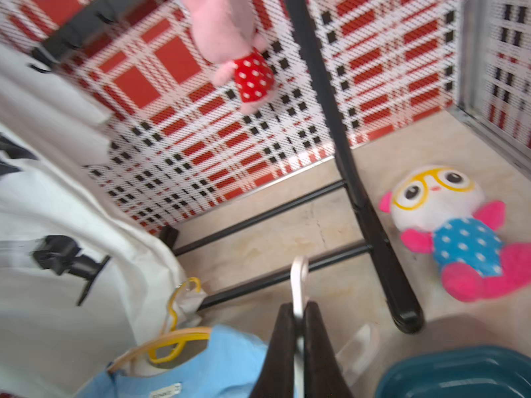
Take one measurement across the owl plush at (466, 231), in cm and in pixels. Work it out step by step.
True span ~ 11.1 cm
Endpoints: (436, 262), (498, 201)
Apparent span = sqrt((498 - 436)**2 + (262 - 201)**2) = 87 px
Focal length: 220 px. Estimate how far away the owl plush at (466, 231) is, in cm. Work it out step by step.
Depth = focal length * true span / apparent span = 220 * 11.1 / 87 = 28.1 cm
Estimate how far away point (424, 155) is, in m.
0.47
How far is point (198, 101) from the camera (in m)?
0.53
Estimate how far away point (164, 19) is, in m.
0.42
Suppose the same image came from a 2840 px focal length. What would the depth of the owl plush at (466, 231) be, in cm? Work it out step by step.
Depth = focal length * true span / apparent span = 2840 * 11.1 / 87 = 362.3 cm
